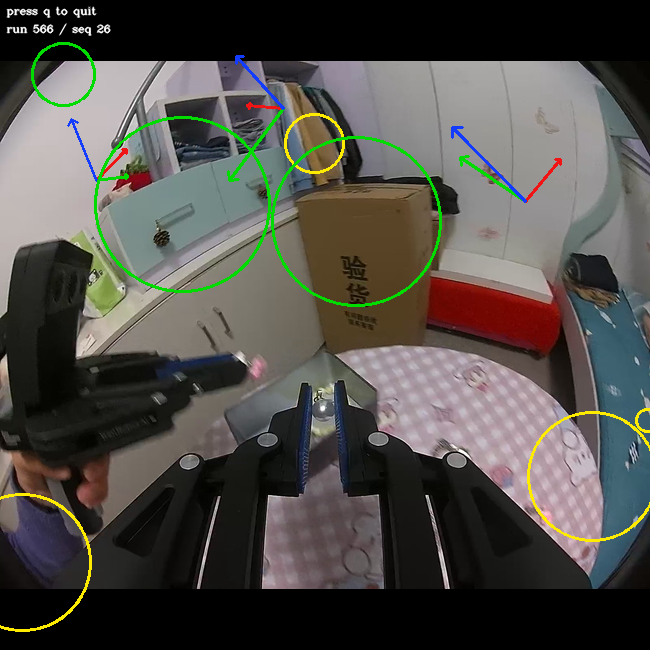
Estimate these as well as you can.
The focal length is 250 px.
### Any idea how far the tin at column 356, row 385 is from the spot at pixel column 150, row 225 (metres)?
0.704 m

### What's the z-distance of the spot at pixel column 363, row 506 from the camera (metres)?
0.209 m

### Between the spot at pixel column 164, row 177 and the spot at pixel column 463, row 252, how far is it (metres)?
1.490 m

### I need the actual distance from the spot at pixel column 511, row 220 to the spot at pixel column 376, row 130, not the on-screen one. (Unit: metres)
0.878 m

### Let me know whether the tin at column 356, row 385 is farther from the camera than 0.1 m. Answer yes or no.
Yes

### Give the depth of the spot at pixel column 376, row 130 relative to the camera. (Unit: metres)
1.008 m

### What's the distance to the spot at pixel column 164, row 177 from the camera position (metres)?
0.566 m

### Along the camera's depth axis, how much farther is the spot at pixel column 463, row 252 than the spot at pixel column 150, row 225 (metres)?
0.689 m

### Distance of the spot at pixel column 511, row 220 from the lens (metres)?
0.968 m

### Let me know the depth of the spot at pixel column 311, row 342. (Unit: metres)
1.233 m

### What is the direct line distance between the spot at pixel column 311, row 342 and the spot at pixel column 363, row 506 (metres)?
1.036 m

